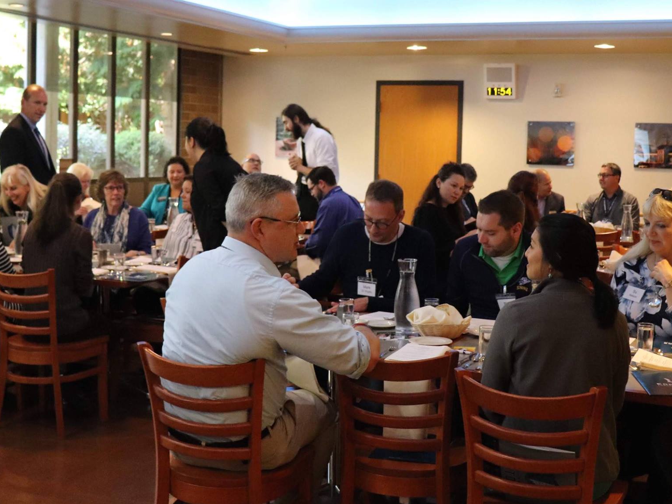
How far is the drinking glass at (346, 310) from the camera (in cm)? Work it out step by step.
Edges: (346, 298), (346, 324)
Actual span: about 11.3 cm
Span in the image = 324 - 298 = 26 px
Focal length: about 860 px
Distance from the camera = focal length * actual span / span in the image = 860 * 11.3 / 26 = 373.8 cm
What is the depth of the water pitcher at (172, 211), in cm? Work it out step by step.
Edges: (172, 197), (169, 226)
Actual span: about 22.6 cm
Span in the image = sqrt((172 - 169)^2 + (226 - 197)^2) = 29 px
Distance from the camera = focal length * actual span / span in the image = 860 * 22.6 / 29 = 670.2 cm
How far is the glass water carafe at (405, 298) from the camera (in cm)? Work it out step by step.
Edges: (410, 258), (404, 338)
Actual span: about 33.2 cm
Span in the image = sqrt((410 - 404)^2 + (338 - 258)^2) = 80 px
Distance from the camera = focal length * actual span / span in the image = 860 * 33.2 / 80 = 356.9 cm
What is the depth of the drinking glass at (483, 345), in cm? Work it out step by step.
Edges: (486, 324), (481, 361)
Actual span: about 14.0 cm
Span in the image = sqrt((486 - 481)^2 + (361 - 324)^2) = 37 px
Distance from the camera = focal length * actual span / span in the image = 860 * 14.0 / 37 = 325.4 cm
